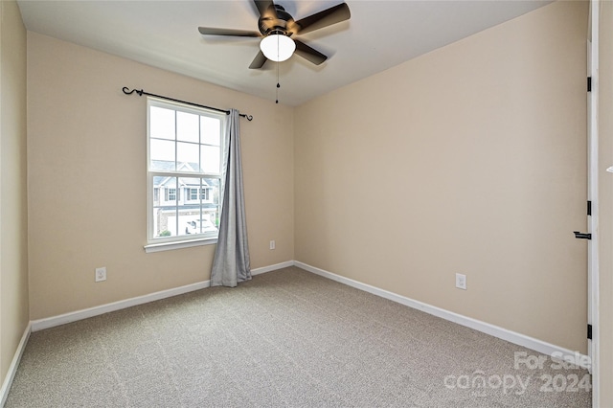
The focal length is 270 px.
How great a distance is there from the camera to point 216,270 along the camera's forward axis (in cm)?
330

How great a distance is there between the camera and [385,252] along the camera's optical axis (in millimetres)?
2951

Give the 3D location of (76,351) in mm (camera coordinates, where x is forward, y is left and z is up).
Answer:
(1953, 1683, -1074)

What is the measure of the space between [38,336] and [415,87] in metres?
3.94

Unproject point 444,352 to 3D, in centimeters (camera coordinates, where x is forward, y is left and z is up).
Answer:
(194, -101, -108)

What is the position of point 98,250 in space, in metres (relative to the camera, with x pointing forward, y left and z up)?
(2.54, 1.98, -0.44)

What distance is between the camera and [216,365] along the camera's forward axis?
1.81 meters

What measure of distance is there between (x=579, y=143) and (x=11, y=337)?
3.90m

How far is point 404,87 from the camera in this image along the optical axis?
8.95ft

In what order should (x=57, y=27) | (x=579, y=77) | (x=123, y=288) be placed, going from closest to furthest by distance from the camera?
(x=579, y=77) → (x=57, y=27) → (x=123, y=288)

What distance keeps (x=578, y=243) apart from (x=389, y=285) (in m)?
1.58

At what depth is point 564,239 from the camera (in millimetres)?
1856

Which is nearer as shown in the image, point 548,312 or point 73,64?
point 548,312

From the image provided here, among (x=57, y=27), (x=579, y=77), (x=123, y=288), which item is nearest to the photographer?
(x=579, y=77)

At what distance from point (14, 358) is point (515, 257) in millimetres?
3583

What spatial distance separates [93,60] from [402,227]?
3.39m

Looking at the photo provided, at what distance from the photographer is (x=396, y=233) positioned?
2852 millimetres

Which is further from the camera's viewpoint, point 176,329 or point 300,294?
point 300,294

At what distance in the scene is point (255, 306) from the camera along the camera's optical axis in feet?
9.01

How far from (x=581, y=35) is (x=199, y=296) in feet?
12.8

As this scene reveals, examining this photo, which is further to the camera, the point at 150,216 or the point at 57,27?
the point at 150,216

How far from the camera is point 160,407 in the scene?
4.76 ft

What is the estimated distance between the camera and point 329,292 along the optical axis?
310 centimetres
